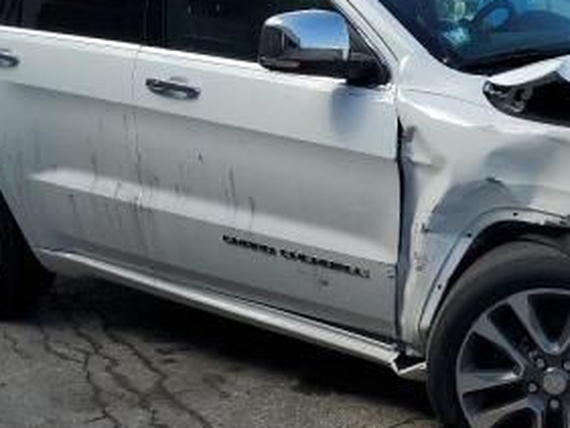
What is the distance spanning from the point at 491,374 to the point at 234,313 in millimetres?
1153

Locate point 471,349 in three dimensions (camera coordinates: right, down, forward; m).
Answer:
(0.59, 0.43, 3.54)

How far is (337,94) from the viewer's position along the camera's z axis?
12.3 feet

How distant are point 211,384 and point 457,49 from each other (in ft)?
5.66

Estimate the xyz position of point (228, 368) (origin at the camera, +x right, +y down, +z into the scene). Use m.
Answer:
(-0.23, 0.64, 4.77)

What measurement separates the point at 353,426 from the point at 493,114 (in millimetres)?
1330

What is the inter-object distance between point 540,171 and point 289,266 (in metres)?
1.08

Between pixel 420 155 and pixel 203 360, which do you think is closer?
pixel 420 155

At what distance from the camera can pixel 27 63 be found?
15.9ft

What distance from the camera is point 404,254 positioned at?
12.1ft

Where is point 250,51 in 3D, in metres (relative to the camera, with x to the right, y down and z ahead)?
(-0.12, -0.59, 4.13)

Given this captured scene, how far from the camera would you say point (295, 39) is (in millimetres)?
3650

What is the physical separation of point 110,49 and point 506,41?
62.5 inches

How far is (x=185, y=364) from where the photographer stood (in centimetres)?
485

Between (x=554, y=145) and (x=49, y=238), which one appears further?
(x=49, y=238)

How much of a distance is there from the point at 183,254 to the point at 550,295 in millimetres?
1564

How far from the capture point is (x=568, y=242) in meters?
3.30

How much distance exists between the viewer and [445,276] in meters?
3.60

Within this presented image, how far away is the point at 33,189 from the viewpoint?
4915mm

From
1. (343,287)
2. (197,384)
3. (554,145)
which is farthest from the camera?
(197,384)

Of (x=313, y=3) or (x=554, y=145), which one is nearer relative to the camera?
(x=554, y=145)

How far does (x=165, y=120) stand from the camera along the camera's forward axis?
431cm

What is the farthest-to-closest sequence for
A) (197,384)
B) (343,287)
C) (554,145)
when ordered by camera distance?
(197,384), (343,287), (554,145)
